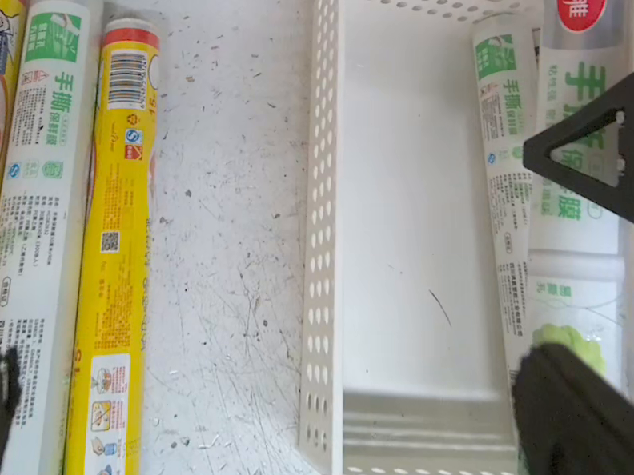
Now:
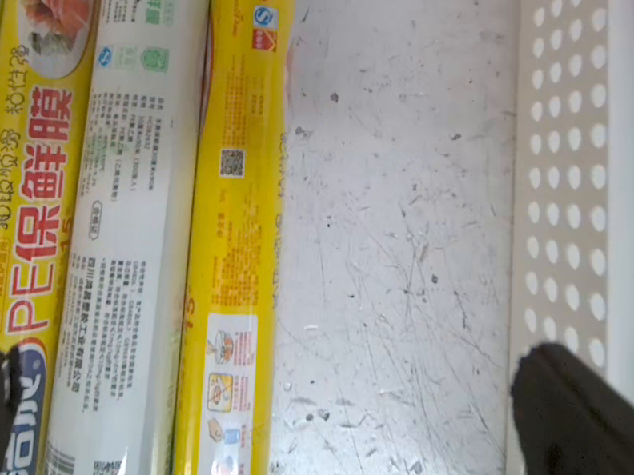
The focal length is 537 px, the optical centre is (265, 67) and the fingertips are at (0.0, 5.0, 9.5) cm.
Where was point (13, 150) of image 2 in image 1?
out of view
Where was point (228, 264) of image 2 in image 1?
[107, 317]
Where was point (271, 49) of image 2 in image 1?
[138, 158]
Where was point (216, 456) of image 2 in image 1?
[98, 466]
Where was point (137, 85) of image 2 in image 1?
[39, 188]
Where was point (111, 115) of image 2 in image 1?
[19, 212]
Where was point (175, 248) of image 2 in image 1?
[67, 309]
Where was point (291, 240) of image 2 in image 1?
[157, 303]
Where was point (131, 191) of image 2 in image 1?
[34, 267]
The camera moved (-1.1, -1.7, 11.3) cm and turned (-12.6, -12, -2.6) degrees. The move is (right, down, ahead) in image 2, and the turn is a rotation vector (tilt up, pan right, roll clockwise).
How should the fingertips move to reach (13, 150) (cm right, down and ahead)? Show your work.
Match in image 1: out of view, so can't triangulate
Depth ≈ 21.6 cm
Right of the camera ≈ -10.2 cm
Down from the camera ≈ 3.2 cm
Offset = (right, down, depth) - fingertips = (-10.2, 3.2, 21.6) - (0.0, 5.0, 9.5) = (-10.2, -1.8, 12.1) cm
Would the fingertips close on that exact spot? no
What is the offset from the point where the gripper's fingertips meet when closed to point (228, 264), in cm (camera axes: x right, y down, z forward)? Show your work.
Match in image 1: (107, 317)
Lens distortion: small, but non-square pixels can throw off triangulation
Depth ≈ 21.6 cm
Right of the camera ≈ -1.5 cm
Down from the camera ≈ 7.4 cm
Offset = (right, down, depth) - fingertips = (-1.5, 7.4, 21.6) - (0.0, 5.0, 9.5) = (-1.5, 2.4, 12.1) cm
Would the fingertips close on that exact spot? no
